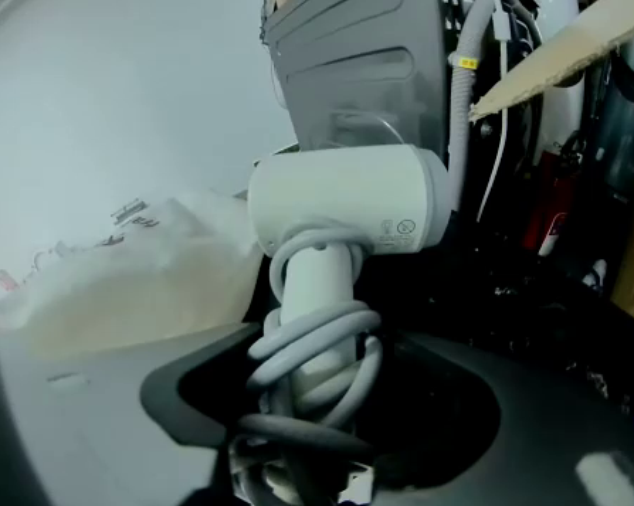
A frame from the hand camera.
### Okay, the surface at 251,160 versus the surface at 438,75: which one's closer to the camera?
the surface at 438,75

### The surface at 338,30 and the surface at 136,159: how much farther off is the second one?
about 104.5 centimeters

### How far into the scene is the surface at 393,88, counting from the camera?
about 24.2 centimeters

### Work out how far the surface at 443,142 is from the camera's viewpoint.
about 24.0 centimeters

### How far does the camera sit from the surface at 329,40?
about 26.3 centimeters

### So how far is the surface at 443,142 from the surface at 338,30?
about 25.3 centimeters

